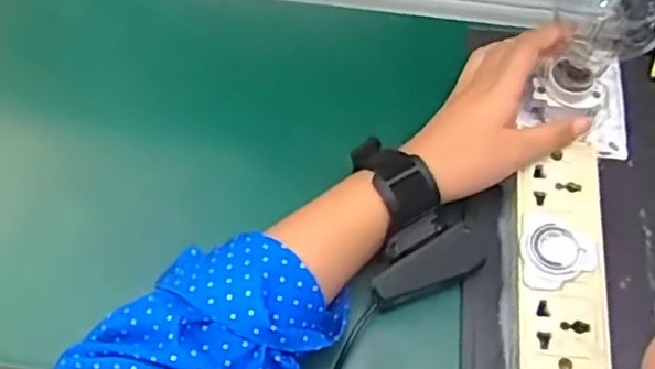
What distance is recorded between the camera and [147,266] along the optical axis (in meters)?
0.549

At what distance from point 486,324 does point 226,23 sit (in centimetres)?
30.0

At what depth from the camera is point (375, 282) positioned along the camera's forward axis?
43.3 centimetres

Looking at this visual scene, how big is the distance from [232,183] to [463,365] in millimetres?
237

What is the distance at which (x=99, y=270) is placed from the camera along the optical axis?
53.4cm

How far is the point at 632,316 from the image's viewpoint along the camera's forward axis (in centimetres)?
44.6

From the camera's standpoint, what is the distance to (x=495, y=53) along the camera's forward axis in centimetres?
46.9

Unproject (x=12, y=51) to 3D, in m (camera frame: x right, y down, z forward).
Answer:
(-0.237, -0.101, 0.561)

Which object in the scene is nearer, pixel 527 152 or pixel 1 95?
pixel 527 152

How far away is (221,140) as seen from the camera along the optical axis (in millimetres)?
578

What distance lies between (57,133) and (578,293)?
38.3 centimetres

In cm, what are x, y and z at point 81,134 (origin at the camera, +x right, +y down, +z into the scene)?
(-18.5, -3.7, 55.7)

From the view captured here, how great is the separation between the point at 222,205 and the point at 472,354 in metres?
0.234

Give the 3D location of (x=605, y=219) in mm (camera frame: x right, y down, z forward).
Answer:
(185, 23, 476)

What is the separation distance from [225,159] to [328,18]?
136mm

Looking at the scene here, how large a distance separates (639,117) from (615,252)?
0.106 metres

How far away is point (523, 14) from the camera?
0.558m

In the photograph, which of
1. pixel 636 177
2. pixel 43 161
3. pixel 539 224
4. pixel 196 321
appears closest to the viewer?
pixel 196 321

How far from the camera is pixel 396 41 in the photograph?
55.7 centimetres

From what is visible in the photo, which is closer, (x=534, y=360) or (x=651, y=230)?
(x=534, y=360)

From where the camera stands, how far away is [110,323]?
393 millimetres

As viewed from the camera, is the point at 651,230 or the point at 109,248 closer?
the point at 651,230

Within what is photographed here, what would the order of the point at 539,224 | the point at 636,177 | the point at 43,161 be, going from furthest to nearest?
the point at 43,161
the point at 636,177
the point at 539,224
